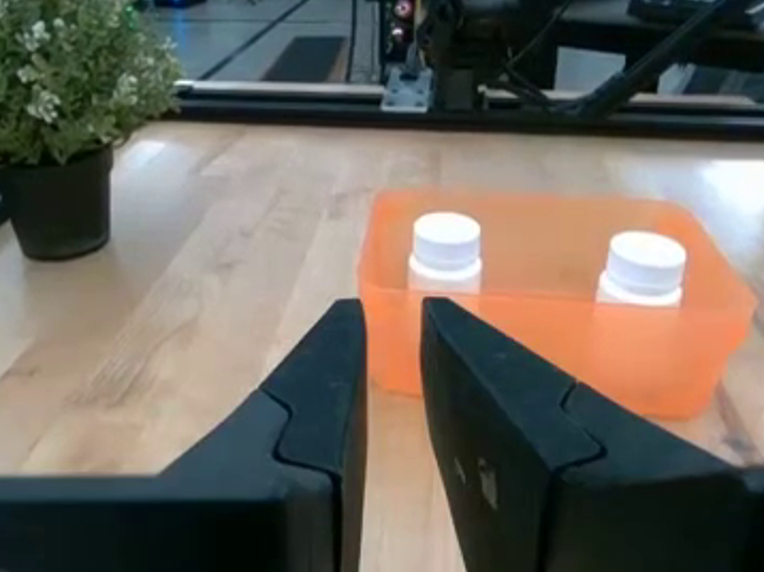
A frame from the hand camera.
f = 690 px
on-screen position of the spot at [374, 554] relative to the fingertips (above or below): below
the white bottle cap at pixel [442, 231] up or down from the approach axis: down
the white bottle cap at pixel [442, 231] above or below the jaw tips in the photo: above
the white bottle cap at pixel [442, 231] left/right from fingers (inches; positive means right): 2.0
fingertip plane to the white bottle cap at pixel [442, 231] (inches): 9.5
